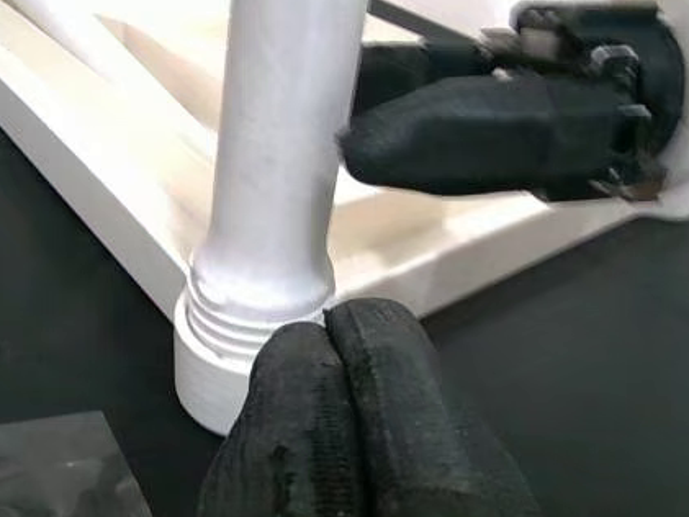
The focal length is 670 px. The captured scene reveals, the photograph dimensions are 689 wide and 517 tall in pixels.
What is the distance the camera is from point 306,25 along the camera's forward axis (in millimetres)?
157

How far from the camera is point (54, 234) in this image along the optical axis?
0.285 m

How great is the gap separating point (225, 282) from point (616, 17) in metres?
0.130

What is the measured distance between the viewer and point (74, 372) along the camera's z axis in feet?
0.734

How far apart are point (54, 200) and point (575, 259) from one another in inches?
10.64

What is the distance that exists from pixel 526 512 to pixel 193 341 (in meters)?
0.161

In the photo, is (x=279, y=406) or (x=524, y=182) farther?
(x=524, y=182)

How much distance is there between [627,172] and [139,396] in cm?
16.2

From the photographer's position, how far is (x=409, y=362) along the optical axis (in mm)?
75

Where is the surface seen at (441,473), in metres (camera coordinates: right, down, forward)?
(0.009, 0.019, 0.061)

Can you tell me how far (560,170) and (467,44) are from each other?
0.228 feet

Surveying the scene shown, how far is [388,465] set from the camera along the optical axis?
6.3cm

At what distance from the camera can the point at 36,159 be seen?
318mm

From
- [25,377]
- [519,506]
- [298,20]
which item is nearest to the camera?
[519,506]

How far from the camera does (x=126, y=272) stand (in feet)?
0.887

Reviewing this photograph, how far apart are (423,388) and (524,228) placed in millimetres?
265

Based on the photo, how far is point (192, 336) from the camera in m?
0.209

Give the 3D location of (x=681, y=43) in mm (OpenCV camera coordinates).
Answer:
(90, -58, 188)

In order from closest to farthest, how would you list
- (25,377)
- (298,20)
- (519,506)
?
(519,506) → (298,20) → (25,377)

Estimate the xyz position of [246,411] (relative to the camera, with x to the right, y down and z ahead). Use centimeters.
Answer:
(-1.1, 1.7, 7.2)

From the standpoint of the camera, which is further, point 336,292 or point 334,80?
point 336,292

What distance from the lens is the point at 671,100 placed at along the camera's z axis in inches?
7.37

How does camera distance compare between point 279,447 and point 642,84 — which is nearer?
point 279,447
